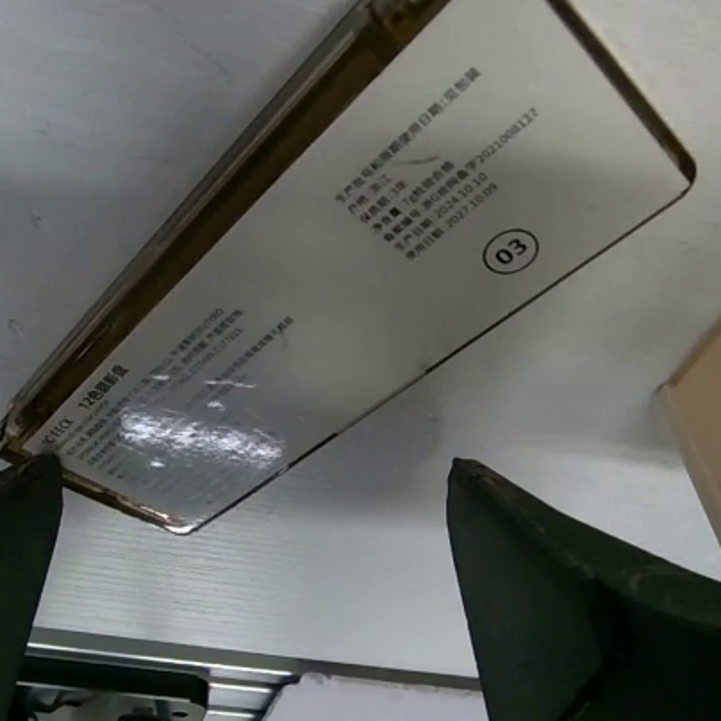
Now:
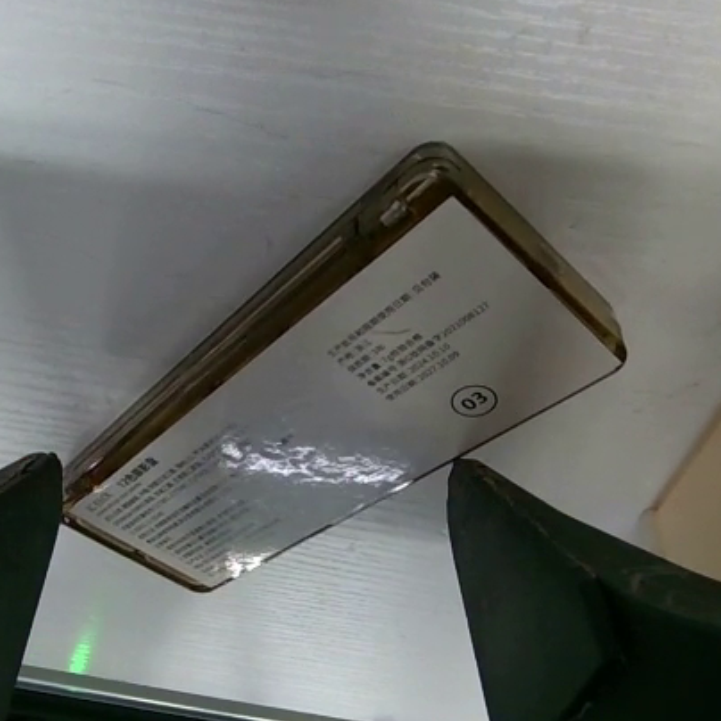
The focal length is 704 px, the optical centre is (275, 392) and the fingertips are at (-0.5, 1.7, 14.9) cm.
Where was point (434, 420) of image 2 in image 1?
[462, 283]
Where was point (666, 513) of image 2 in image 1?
[684, 390]
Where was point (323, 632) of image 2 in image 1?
[266, 550]
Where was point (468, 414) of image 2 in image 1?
[503, 271]
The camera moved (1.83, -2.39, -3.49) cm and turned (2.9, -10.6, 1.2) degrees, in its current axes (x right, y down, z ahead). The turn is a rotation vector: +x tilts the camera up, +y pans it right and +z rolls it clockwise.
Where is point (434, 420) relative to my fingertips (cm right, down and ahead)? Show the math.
Same point in image 1: (462, 283)
Lens distortion: small
Corrected for the turn = (462, 283) rotated by (-2.9, 10.6, -1.2) degrees = (606, 307)
Parallax in x = 606 - 434 = 172 px
Pixels from centre = 606 - 275 = 331 px
Depth = (focal length * move right - pixels from centre * move ahead) / parallax = (704 * 1.83 - 331 * (-3.49)) / 172 = (1288.32 - (-1155.19)) / 172 = 2443.51 / 172 = 14.2 cm
Right of the camera = (x - centre x) * depth / focal length = (434 - 275) * 14.2 / 704 = 3.2 cm
Down from the camera = (y - centre y) * depth / focal length = (420 - 392) * 14.2 / 704 = 0.6 cm
Offset = (right, down, depth) - fingertips = (3.2, 0.6, 14.2) - (-0.5, 1.7, 14.9) = (3.7, -1.1, -0.7) cm
Between the fingers? maybe
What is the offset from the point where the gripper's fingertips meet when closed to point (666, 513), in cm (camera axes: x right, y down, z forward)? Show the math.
Same point in image 1: (684, 390)
Lens distortion: small
Corrected for the turn = (684, 390) rotated by (-2.9, 10.6, -1.2) degrees = (882, 417)
Parallax in x = 882 - 666 = 216 px
Pixels from centre = 882 - 275 = 607 px
Depth = (focal length * move right - pixels from centre * move ahead) / parallax = (704 * 1.83 - 607 * (-3.49)) / 216 = (1288.32 - (-2118.43)) / 216 = 3406.75 / 216 = 15.8 cm
Right of the camera = (x - centre x) * depth / focal length = (666 - 275) * 15.8 / 704 = 8.8 cm
Down from the camera = (y - centre y) * depth / focal length = (513 - 392) * 15.8 / 704 = 2.7 cm
Offset = (right, down, depth) - fingertips = (8.8, 2.7, 15.8) - (-0.5, 1.7, 14.9) = (9.3, 1.0, 0.9) cm
Between the fingers? no
